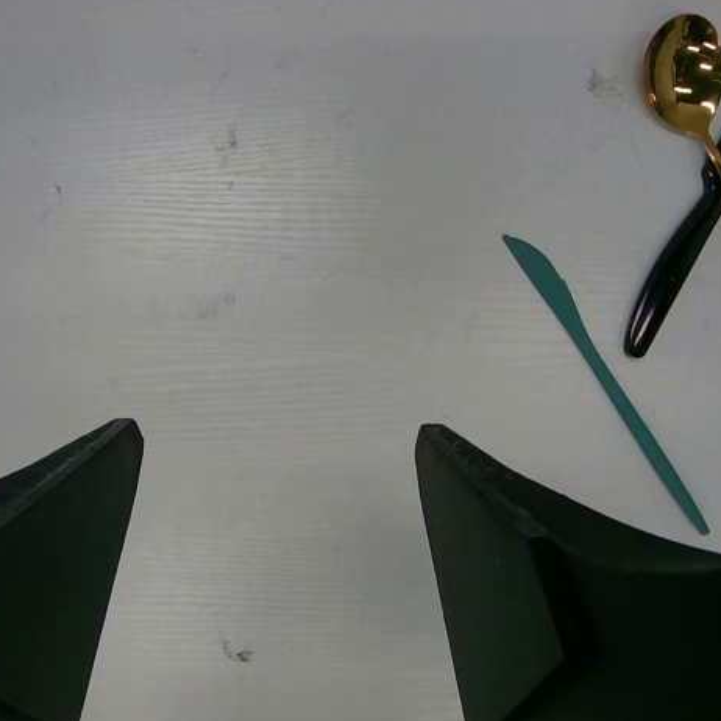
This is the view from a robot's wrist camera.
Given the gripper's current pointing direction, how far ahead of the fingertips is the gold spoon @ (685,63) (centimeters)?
approx. 21.7 centimeters
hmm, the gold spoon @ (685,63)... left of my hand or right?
right
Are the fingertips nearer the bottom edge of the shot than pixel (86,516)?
no
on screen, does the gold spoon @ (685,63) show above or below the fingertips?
above
